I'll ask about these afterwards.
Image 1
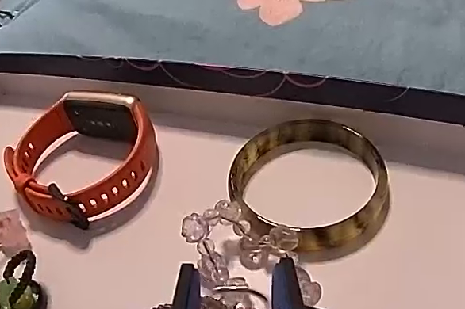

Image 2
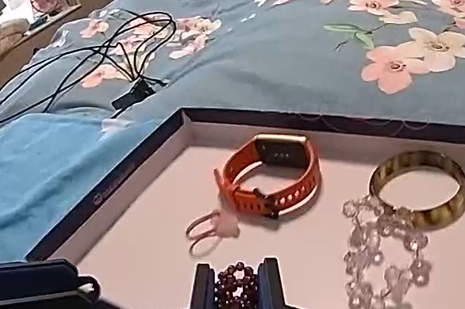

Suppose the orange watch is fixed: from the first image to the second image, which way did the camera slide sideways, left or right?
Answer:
left
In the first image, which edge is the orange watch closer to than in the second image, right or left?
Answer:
left
